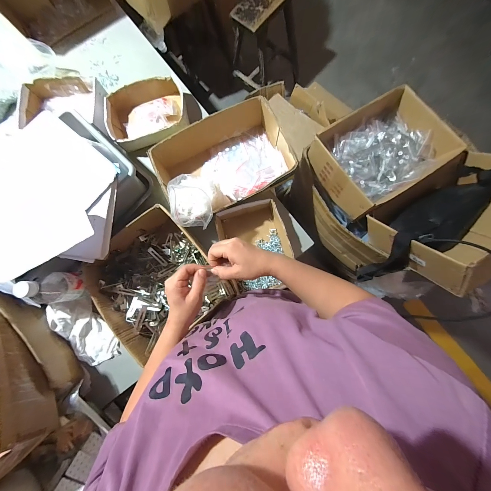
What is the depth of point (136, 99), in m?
0.64
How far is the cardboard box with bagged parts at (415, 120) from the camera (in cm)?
58.5
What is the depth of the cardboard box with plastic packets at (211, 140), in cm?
61.0
